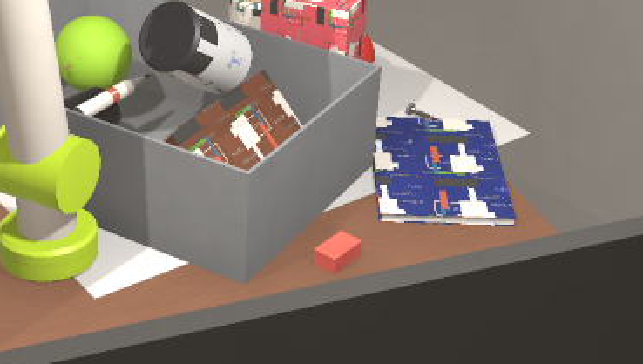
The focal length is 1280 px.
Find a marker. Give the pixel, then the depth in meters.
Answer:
(110,96), 1.324 meters

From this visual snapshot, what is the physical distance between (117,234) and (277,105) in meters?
0.227

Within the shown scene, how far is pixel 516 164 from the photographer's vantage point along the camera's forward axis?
187.5 centimetres

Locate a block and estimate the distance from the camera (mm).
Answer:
(337, 251), 1212 mm

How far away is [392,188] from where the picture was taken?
1.330 metres

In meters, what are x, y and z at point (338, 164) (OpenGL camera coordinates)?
(0.018, 0.018, -1.303)

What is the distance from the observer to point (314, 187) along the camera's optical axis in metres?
1.266

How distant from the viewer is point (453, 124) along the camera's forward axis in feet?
4.777

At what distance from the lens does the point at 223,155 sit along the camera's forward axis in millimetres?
1268

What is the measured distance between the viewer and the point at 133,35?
147.0 cm

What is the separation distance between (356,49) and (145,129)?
0.818 ft

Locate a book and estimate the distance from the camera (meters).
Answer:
(439,173), 1.362 meters

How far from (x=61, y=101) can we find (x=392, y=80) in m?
0.552

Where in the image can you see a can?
(194, 47)

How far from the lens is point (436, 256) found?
1248mm

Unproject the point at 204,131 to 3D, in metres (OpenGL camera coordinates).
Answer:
(-0.115, 0.050, -1.262)

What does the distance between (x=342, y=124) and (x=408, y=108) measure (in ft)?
0.717

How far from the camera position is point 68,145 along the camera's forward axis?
1127mm
